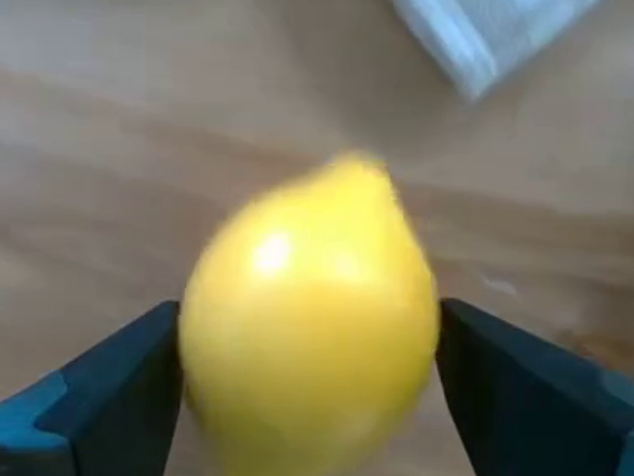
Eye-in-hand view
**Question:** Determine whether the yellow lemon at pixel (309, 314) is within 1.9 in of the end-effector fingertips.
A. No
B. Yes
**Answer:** B.

